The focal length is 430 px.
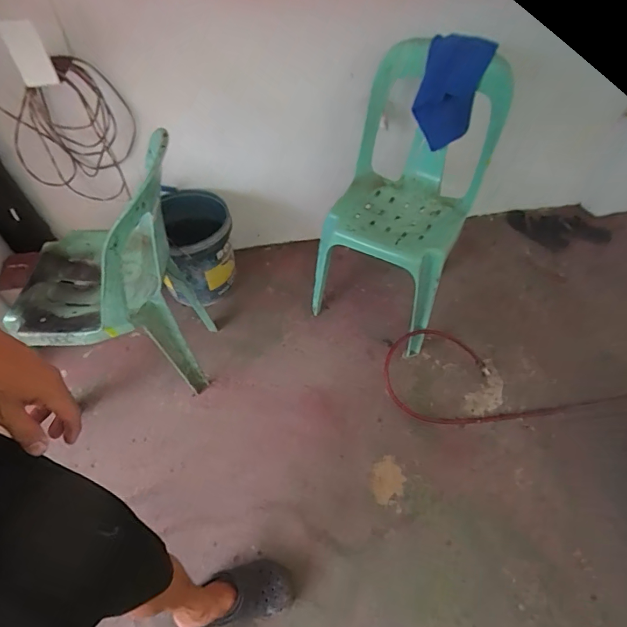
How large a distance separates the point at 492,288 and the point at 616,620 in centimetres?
109.6

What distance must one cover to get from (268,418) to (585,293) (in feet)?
4.39

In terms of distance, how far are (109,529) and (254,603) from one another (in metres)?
0.62

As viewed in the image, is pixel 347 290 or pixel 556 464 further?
pixel 347 290

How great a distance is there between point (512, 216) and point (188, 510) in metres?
1.78

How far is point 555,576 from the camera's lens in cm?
108.9

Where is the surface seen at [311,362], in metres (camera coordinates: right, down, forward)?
(-0.008, 0.167, 1.478)

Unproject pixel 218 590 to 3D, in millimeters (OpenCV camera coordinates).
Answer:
(-218, 637, 987)

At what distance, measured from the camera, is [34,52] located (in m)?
1.12

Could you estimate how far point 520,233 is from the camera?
1.93 meters

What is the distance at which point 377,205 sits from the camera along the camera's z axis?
1.41 meters

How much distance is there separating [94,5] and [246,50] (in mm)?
505

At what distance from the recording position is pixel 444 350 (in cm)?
146.0

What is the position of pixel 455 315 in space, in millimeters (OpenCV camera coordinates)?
(519, 7, 1572)

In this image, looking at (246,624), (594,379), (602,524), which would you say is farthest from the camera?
(594,379)

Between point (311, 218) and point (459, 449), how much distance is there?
1045mm

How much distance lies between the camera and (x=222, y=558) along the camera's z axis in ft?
3.58

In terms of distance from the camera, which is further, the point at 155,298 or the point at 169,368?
the point at 169,368

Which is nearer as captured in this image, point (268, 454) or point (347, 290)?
point (268, 454)

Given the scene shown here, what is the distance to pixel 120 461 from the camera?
50.51 inches

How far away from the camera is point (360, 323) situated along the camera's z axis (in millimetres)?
1553

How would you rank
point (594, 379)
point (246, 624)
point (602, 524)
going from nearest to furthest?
point (246, 624) → point (602, 524) → point (594, 379)

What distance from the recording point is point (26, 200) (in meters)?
1.54
